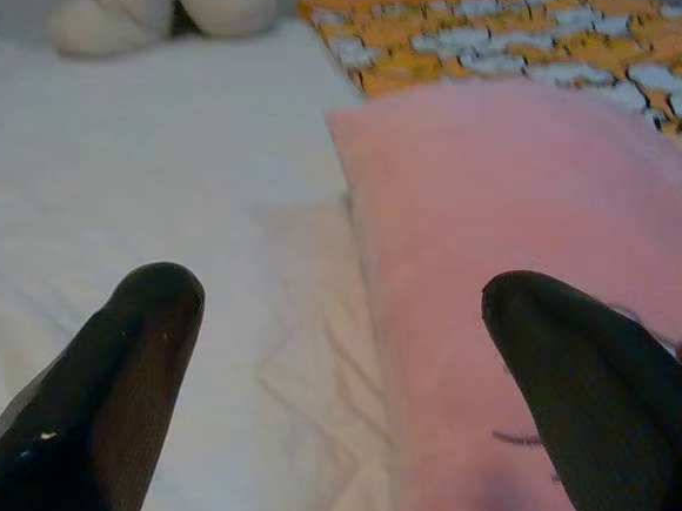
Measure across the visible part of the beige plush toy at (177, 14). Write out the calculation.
Actual size ~ 44.9 cm
Edges: (53, 14), (275, 14)
Apparent size = 275 - 53 = 222 px
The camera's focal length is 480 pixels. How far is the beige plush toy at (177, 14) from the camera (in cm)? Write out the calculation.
Distance = focal length * actual size / apparent size = 480 * 44.9 / 222 = 97.1 cm
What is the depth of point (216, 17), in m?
0.98
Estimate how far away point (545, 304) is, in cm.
8.7
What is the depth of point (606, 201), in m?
0.25
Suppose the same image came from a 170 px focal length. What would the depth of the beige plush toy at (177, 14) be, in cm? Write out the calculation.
Distance = focal length * actual size / apparent size = 170 * 44.9 / 222 = 34.4 cm
